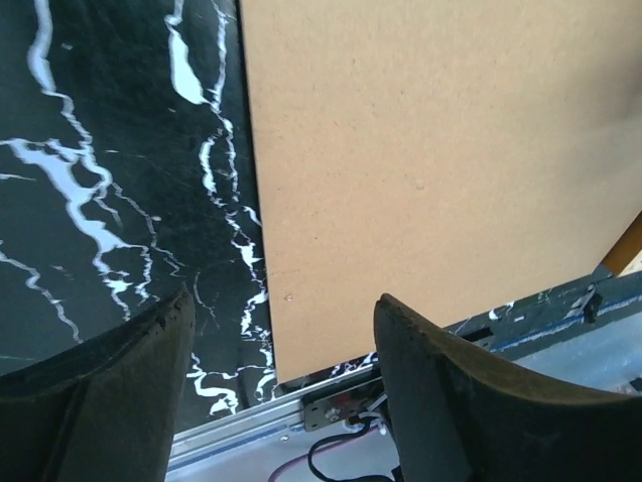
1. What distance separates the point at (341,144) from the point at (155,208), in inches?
Roughly 3 inches.
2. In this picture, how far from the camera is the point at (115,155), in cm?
Roughly 16 centimetres.
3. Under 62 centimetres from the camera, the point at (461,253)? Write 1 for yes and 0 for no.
1
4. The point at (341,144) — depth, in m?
Roughly 0.20 metres.
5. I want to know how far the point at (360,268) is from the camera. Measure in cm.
Roughly 27 centimetres.
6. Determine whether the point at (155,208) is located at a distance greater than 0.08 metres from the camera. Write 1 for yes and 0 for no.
1
